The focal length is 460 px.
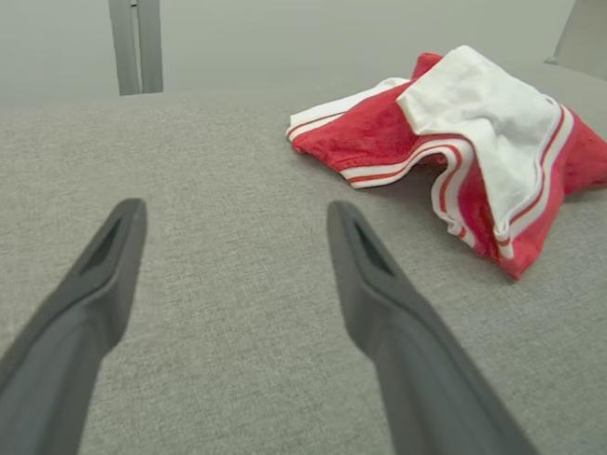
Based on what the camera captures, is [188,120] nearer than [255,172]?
No

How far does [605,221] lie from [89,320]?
0.363 metres

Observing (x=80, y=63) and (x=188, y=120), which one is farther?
(x=80, y=63)

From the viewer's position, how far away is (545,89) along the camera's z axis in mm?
559

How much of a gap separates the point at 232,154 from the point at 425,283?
16.5 cm

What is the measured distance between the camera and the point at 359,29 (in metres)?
0.865

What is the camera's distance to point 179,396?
0.639 ft

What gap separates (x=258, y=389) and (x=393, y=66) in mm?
876

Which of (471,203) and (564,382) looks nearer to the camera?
(564,382)

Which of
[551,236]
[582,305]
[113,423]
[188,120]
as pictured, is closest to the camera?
[113,423]

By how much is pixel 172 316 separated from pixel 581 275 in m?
0.238

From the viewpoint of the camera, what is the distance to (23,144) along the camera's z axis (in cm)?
32.4

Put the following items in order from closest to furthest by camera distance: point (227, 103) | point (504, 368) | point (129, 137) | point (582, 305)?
point (504, 368), point (582, 305), point (129, 137), point (227, 103)

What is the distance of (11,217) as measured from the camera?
0.254 metres

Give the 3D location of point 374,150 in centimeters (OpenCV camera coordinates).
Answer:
(4.7, -5.3, 31.7)

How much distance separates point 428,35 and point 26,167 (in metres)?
0.866

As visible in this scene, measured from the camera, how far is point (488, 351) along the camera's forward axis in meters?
0.245

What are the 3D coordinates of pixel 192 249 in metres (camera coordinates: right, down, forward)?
(-0.064, 0.013, 0.257)

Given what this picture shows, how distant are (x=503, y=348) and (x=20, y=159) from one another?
1.082ft

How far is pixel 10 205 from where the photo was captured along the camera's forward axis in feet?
0.860

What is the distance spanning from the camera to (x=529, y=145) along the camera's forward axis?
31.0 cm

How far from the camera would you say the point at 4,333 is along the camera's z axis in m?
0.197

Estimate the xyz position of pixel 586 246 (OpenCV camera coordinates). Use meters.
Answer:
(0.177, 0.011, 0.320)
